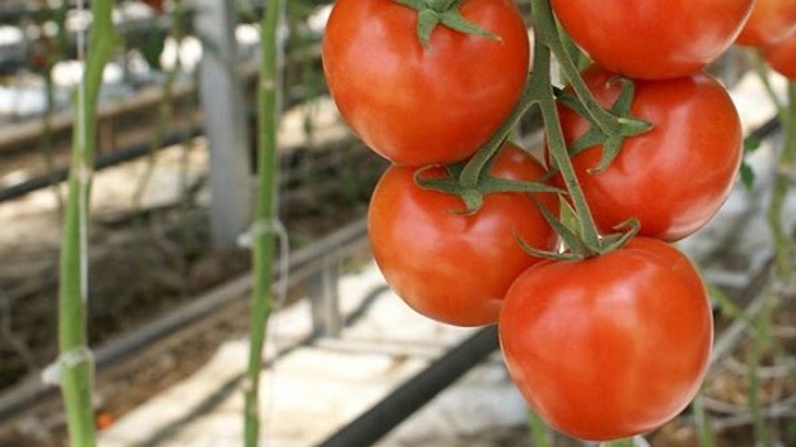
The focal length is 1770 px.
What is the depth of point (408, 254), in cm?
64.1
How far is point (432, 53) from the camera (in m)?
0.581
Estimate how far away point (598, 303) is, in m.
0.587
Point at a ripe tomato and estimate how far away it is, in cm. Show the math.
Location: (609, 339)
Opposite edges: (508, 369), (711, 308)
Apparent size = √((711 − 508)² + (369 − 308)²) = 212 px
True size ≈ 7.1 cm
Depth = focal length × true size / apparent size = 1770 × 7.1 / 212 = 59.3 cm
